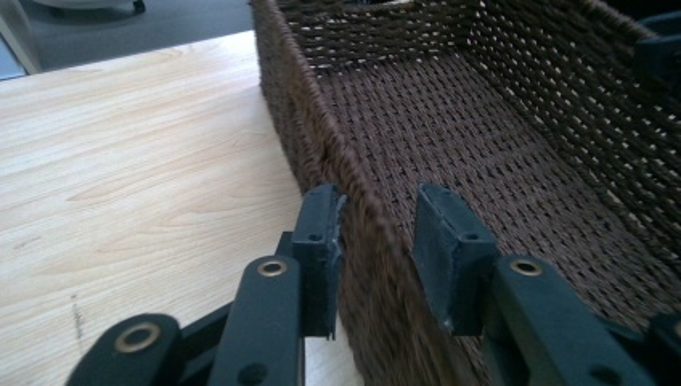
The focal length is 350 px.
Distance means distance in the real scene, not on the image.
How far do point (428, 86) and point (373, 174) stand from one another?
0.462 ft

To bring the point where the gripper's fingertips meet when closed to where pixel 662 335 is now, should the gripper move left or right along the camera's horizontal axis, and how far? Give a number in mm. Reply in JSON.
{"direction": "right", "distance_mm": 42}

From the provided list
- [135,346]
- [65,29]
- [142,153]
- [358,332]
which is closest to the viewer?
[135,346]

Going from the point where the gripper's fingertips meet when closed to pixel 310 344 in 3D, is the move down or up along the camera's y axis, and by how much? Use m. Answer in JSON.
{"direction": "down", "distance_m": 0.082}

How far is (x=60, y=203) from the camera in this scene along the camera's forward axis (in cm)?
24.9

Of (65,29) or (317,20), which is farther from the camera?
(65,29)

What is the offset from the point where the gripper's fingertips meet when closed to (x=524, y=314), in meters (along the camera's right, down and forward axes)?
(0.021, 0.013, -0.056)

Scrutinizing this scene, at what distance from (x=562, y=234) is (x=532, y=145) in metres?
0.097

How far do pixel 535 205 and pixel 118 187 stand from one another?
32.3cm

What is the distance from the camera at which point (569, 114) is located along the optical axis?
12.05 inches

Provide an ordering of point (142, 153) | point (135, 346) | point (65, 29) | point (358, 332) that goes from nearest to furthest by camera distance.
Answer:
point (135, 346) < point (358, 332) < point (142, 153) < point (65, 29)

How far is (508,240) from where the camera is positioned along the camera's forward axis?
252 millimetres

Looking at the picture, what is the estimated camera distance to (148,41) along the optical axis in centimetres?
143.9

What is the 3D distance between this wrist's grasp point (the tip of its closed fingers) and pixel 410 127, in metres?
0.225

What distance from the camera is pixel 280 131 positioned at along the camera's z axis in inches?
11.67

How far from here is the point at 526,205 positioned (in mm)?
273

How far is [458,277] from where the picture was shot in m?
0.077

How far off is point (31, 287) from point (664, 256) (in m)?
0.419

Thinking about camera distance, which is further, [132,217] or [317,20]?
[317,20]

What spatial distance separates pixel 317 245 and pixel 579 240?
256 mm

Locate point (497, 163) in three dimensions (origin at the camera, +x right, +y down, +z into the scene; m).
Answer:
(0.135, -0.026, 0.300)

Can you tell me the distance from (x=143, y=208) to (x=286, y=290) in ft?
0.763

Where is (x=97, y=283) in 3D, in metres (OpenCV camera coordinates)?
(-0.152, 0.056, 0.215)

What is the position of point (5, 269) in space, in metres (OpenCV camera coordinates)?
(-0.208, 0.047, 0.215)

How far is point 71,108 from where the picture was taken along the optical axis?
313 millimetres

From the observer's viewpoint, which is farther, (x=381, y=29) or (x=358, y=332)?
(x=381, y=29)

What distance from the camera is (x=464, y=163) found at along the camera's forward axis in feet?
0.978
